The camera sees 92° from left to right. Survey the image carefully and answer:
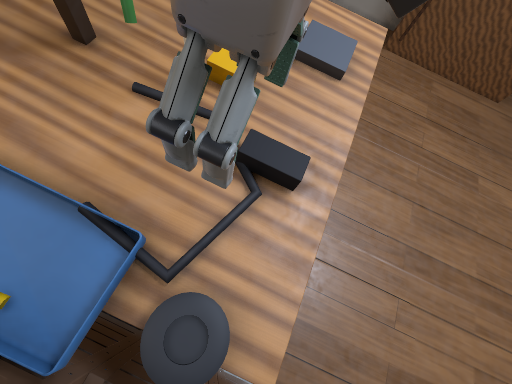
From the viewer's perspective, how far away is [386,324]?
1.145m

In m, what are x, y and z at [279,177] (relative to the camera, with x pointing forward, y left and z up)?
(0.477, -0.045, 0.028)

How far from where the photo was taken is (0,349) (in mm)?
310

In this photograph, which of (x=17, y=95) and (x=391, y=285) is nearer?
(x=17, y=95)

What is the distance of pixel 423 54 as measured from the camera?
1.880m

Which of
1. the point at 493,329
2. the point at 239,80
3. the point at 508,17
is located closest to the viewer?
the point at 239,80

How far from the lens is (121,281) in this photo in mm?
388

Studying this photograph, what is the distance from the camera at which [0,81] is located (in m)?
0.480

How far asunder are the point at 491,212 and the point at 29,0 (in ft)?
7.355

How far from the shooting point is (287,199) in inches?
19.46

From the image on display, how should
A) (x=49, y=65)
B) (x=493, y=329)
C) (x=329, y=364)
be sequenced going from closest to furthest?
(x=49, y=65), (x=329, y=364), (x=493, y=329)

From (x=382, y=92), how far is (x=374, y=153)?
54.5 centimetres

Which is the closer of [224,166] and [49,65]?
[224,166]

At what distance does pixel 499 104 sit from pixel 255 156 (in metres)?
2.501

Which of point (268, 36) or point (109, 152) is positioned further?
point (109, 152)

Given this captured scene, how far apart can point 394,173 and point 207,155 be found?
63.26 inches

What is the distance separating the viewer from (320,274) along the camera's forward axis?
1.178 meters

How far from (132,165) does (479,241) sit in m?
1.811

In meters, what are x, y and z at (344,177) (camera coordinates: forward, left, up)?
(1.417, -0.504, 0.083)

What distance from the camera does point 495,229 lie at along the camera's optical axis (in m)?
1.470

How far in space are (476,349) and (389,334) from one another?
1.474ft

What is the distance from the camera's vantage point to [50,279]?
0.369 m

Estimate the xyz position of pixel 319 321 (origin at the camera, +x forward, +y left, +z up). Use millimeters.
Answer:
(1097, -280, -572)
